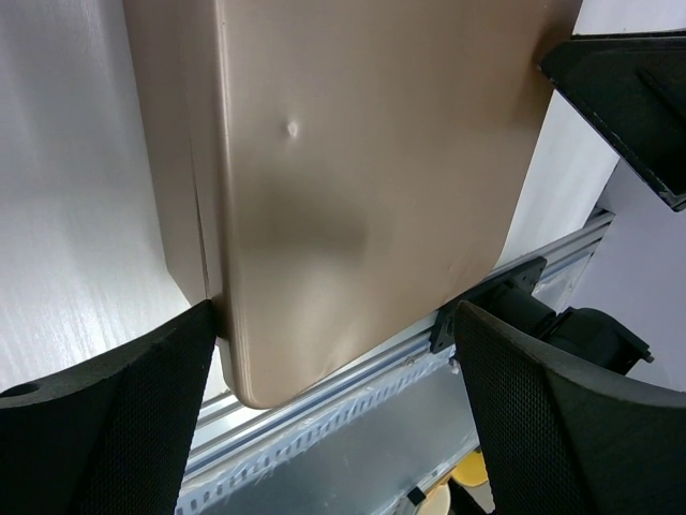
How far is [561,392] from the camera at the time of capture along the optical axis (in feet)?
0.26

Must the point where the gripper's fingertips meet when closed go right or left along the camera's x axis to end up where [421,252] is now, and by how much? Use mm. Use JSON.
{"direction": "right", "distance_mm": 39}

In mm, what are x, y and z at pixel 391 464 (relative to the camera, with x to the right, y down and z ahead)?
(69, 296, 607)

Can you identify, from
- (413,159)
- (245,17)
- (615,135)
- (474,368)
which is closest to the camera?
(245,17)

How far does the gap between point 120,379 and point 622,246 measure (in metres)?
0.75

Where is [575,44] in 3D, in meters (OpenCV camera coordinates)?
(0.092, -0.085, 0.165)

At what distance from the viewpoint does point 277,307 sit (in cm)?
14.3

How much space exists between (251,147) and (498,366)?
0.09 meters

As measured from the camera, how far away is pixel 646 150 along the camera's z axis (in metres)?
0.17

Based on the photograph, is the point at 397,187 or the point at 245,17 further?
the point at 397,187

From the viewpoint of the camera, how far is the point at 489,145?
7.36 inches

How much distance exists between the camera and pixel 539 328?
43.0 cm

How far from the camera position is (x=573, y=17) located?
0.18 m

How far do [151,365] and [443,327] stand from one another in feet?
1.24

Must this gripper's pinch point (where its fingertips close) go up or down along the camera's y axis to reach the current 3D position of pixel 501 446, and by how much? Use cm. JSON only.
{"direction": "down", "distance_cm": 3.0}

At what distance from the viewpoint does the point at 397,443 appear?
56.9 cm

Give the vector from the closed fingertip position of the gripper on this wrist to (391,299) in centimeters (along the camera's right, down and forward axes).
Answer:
(2.5, 0.0, 4.4)

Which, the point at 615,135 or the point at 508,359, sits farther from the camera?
the point at 615,135

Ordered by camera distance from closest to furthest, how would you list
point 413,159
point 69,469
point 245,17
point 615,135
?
point 69,469 → point 245,17 → point 413,159 → point 615,135

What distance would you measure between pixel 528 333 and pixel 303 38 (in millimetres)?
402

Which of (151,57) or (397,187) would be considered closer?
(151,57)

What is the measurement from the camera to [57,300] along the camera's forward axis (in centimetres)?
17.7

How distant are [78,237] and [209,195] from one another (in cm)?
8.9

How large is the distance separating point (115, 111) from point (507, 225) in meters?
0.20

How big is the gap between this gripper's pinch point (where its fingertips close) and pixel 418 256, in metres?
0.06

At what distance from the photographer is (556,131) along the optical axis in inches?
15.02

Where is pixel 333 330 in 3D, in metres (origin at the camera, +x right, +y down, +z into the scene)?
(-0.004, 0.029, 0.172)
